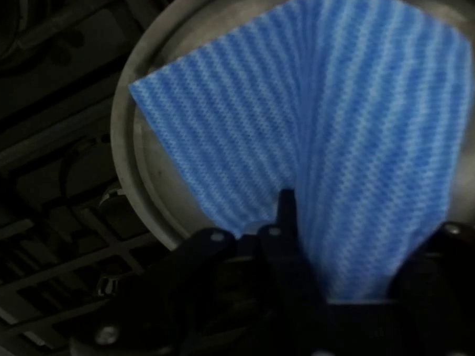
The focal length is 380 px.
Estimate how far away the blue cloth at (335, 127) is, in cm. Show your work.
Real size ≈ 9.4 cm
Edges: (266, 13), (411, 250)
Size in pixels = √((411 − 266)² + (250 − 13)²) = 278 px
Distance = focal length × real size / size in pixels = 380 × 9.4 / 278 = 12.8 cm
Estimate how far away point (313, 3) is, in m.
0.127
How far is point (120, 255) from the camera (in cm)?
30.9
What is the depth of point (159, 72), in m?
0.154
